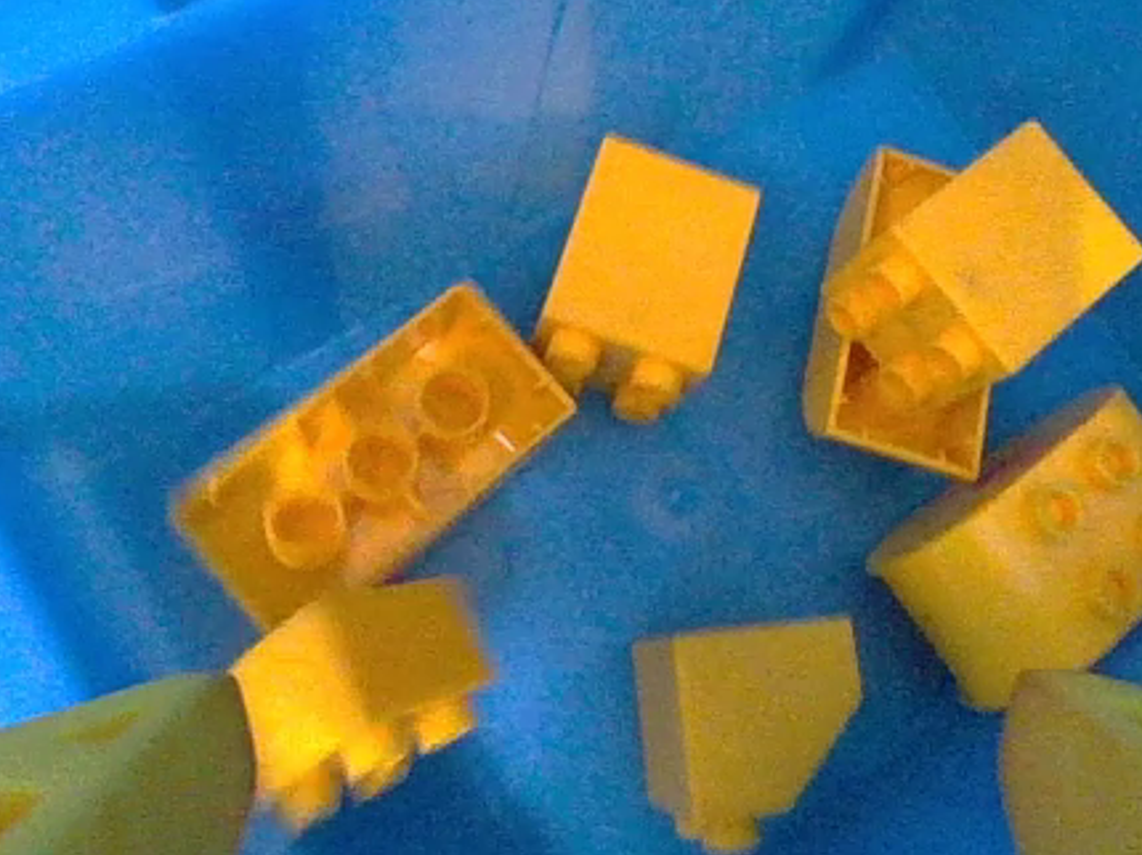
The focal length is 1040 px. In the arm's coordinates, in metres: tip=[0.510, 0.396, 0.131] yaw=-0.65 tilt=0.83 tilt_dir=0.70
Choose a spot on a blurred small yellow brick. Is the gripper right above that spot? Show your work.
Blurred small yellow brick: at (365, 689)
Where the gripper would land: (490, 722)
Offset right in the picture ≈ -0.024 m
Offset up in the picture ≈ 0.005 m
Picture right, in the arm's axes = (cos(yaw), sin(yaw)) = (cos(-0.65), sin(-0.65)) = (0.796, -0.605)
Picture up, in the arm's axes = (-sin(yaw), cos(yaw)) = (0.605, 0.796)
Move = offset right × picture right + offset up × picture up = -0.024 × (0.796, -0.605) + 0.005 × (0.605, 0.796) = (-0.016, 0.018) m
Goal = tip + move = (0.510, 0.396) + (-0.016, 0.018) = (0.494, 0.414) m
Length of the move = √((-0.016)² + 0.018²) = 0.024 m
Lined up (within 0.02 m)? 0.024 ≥ 0.02, so no
